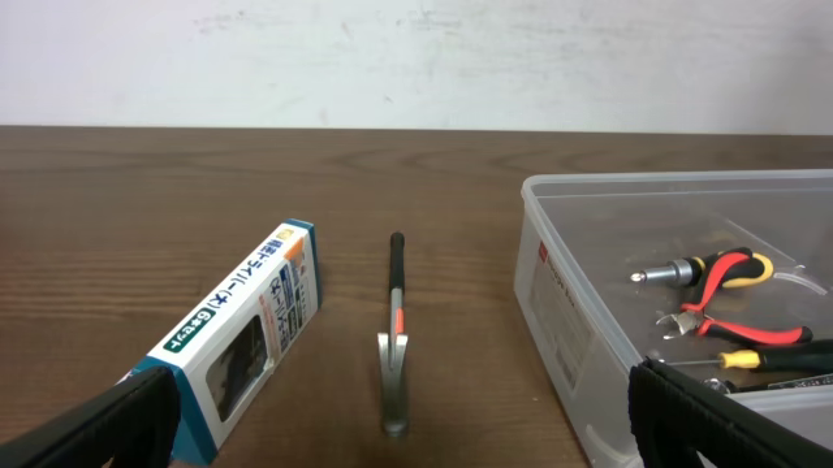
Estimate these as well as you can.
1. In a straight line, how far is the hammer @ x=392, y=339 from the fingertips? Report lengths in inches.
5.7
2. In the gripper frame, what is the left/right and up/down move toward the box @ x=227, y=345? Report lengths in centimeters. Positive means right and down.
(-9.9, 7.5)
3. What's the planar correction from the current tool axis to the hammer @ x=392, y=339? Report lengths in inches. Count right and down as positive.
(-0.6, 3.3)
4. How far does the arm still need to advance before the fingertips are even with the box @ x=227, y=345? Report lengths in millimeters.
100
